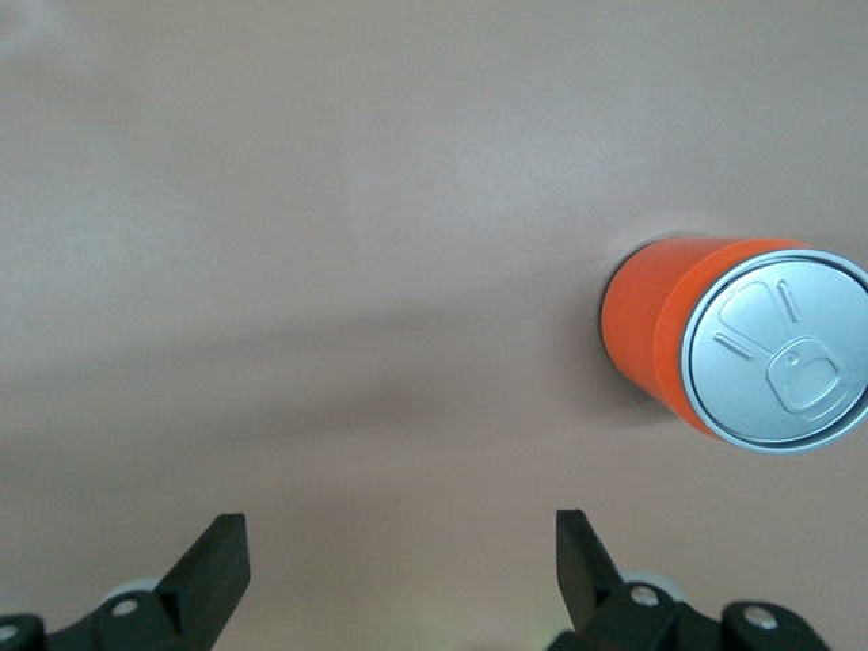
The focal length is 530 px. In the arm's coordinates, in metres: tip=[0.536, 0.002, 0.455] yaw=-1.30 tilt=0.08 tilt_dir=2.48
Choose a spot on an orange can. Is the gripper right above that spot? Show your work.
Orange can: pixel (739, 332)
Where the gripper would land: (448, 315)
Offset right in the picture ≈ 0.234 m
Offset up in the picture ≈ 0.013 m (as if seen from straight overhead; perspective puts the point's pixel below the landing spot)
Picture right, in the arm's axes = (cos(yaw), sin(yaw)) = (cos(-1.30), sin(-1.30)) = (0.267, -0.964)
Picture up, in the arm's axes = (-sin(yaw), cos(yaw)) = (0.964, 0.267)
Move = offset right * picture right + offset up * picture up = 0.234 * (0.267, -0.964) + 0.013 * (0.964, 0.267) = (0.075, -0.222) m
Goal = tip + move = (0.536, 0.002) + (0.075, -0.222) = (0.611, -0.220) m
Length of the move = sqrt(0.075^2 + (-0.222)^2) = 0.234 m
Lined up (within 0.02 m)? 0.234 >= 0.02, so no
